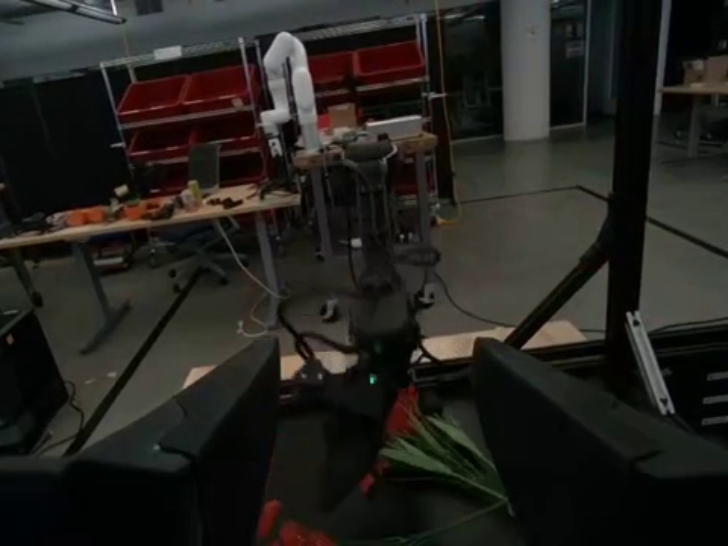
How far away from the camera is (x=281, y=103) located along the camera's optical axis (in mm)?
2776

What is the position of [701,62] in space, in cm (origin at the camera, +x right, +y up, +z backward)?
(379.0, 236.4, -571.3)

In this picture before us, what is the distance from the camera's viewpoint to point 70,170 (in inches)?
143.85

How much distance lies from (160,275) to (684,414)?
166.84 inches

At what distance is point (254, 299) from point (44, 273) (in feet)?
9.04

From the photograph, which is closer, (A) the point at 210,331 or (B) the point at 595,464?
(B) the point at 595,464

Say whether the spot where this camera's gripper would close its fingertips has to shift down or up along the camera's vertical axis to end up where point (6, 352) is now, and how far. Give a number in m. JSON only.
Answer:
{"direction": "down", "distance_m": 0.351}

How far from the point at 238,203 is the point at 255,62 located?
184.1 cm

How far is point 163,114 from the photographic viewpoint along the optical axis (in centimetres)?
376.7

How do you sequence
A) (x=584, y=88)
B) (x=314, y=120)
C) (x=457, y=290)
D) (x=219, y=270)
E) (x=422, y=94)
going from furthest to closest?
1. (x=584, y=88)
2. (x=422, y=94)
3. (x=219, y=270)
4. (x=457, y=290)
5. (x=314, y=120)

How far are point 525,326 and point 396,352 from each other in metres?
0.35

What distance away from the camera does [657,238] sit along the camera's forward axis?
368.1 centimetres

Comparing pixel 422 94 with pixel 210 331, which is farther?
pixel 422 94

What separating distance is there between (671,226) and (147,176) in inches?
155.97

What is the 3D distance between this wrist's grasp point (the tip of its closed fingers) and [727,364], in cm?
94.0

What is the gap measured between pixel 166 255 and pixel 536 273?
353.0cm

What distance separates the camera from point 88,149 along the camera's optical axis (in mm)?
3656

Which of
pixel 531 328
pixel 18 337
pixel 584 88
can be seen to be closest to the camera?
pixel 531 328

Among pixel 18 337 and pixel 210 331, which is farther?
pixel 210 331

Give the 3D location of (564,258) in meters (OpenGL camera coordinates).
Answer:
(1.423, 0.101, -3.566)

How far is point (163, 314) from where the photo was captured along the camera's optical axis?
348.5 cm

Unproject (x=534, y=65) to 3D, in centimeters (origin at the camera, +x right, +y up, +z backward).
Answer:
(196.8, 239.7, -579.6)

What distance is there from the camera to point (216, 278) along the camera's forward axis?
4.03 meters

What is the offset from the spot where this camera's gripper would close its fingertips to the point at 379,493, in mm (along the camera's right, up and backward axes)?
(16, -271, -535)

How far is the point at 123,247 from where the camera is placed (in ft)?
16.33

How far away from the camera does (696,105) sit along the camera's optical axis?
18.701 feet

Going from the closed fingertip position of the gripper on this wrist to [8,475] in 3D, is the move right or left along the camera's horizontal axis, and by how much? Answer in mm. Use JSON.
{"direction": "left", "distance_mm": 29}
